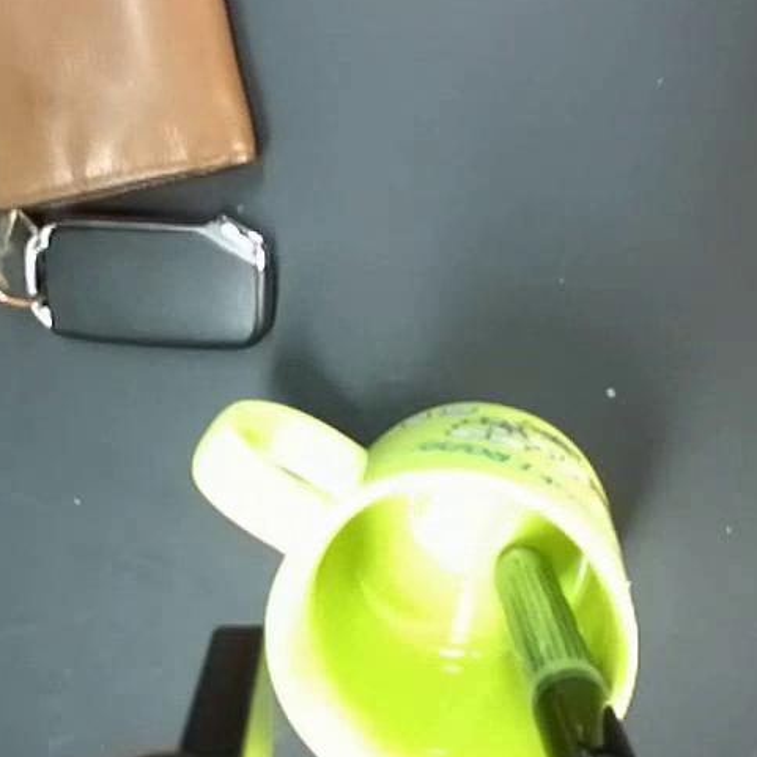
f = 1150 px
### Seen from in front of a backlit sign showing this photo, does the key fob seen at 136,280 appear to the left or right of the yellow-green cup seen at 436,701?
left

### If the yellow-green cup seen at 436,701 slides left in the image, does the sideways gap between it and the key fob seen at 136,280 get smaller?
yes

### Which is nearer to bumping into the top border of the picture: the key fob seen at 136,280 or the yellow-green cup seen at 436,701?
the key fob

